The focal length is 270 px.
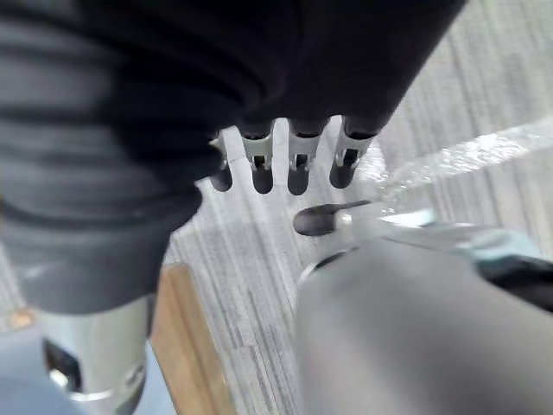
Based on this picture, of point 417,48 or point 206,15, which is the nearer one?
point 206,15

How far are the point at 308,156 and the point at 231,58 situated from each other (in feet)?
0.38

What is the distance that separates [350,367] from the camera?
178mm

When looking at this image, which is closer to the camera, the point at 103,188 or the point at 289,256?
the point at 103,188

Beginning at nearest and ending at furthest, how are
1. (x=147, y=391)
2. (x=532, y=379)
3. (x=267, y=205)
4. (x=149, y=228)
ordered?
(x=149, y=228) → (x=532, y=379) → (x=147, y=391) → (x=267, y=205)

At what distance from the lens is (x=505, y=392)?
11.8 centimetres

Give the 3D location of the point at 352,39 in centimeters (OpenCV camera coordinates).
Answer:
(2.8, -5.6, 8.4)

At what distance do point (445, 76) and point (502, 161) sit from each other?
19.0 centimetres

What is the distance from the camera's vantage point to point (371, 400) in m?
0.15

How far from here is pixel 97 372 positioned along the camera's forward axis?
0.09 meters

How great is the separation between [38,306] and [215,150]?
6.5 centimetres

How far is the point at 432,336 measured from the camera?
16.1 centimetres

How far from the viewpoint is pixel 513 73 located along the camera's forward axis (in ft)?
1.55

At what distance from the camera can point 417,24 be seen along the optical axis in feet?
0.27

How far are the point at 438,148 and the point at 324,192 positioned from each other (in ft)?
0.75

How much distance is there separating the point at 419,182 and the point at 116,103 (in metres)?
0.60

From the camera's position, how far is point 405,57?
9.4cm

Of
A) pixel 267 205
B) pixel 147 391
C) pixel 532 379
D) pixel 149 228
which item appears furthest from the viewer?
pixel 267 205

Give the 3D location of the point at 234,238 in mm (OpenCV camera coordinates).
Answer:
(-72, 44, 678)

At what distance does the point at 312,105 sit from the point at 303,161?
0.204 feet

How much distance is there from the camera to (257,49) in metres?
0.06

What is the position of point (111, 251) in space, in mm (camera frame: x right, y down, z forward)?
(-38, 8, 69)

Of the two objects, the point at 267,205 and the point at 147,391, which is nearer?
the point at 147,391
